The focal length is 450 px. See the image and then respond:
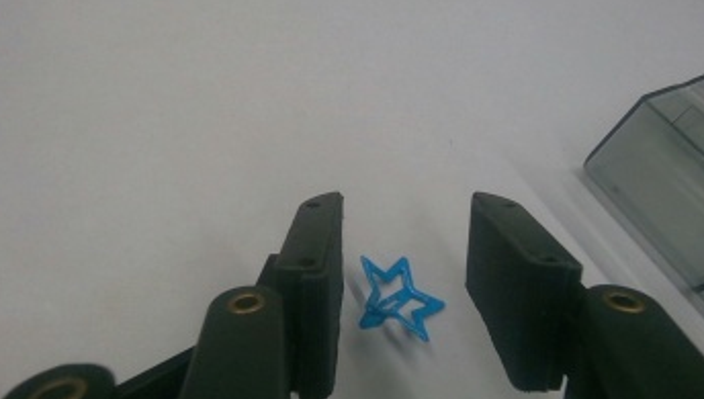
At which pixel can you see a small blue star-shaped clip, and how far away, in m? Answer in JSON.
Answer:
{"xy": [398, 299], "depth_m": 0.137}

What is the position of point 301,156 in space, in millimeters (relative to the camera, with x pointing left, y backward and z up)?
(18, -164, 16)

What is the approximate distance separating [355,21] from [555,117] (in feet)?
0.353

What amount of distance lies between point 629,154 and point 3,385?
0.657 ft

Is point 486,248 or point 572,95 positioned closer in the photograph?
point 486,248

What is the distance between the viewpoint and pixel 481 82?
8.38 inches

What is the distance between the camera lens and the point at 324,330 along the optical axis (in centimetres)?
7.4

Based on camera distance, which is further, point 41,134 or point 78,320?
point 41,134

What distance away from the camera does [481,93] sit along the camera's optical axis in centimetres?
20.8

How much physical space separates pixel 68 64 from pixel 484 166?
0.537ft

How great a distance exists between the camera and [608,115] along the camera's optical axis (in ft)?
0.720

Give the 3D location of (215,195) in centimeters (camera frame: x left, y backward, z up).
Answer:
(4.5, -14.7, 0.1)

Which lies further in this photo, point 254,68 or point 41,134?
point 254,68

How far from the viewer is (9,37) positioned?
166mm

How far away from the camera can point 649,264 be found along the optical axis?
0.169m

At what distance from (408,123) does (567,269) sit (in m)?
0.125

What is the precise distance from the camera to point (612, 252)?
169 millimetres

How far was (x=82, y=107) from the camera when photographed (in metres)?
0.156
